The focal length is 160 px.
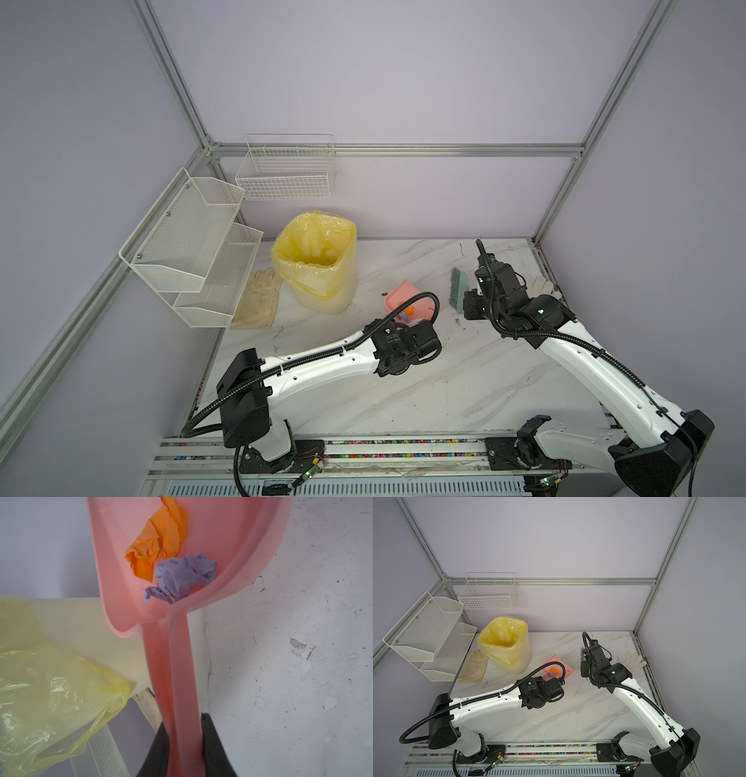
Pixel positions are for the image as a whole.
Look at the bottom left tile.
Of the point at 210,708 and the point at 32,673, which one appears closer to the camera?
the point at 32,673

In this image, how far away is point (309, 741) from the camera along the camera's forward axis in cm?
20.6

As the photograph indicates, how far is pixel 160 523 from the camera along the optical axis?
3.96 inches

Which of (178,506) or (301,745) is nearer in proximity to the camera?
(178,506)

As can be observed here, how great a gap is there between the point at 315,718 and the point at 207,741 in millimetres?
200

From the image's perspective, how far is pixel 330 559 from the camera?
6.11 inches

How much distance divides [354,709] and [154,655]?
224mm

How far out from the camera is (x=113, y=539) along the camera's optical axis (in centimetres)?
12.8

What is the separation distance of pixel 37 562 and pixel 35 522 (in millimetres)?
87

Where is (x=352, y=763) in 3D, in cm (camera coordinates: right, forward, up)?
(18.9, 17.8, -13.4)

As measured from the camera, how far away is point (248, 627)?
23.1 centimetres

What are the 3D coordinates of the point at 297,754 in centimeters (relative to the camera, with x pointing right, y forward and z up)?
(15.6, 22.1, -15.4)

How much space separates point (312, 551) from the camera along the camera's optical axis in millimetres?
163

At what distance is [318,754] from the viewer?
7.93 inches

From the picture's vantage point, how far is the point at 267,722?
24.4cm

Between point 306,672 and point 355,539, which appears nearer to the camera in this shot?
point 355,539

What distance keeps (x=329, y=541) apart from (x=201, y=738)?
204 millimetres
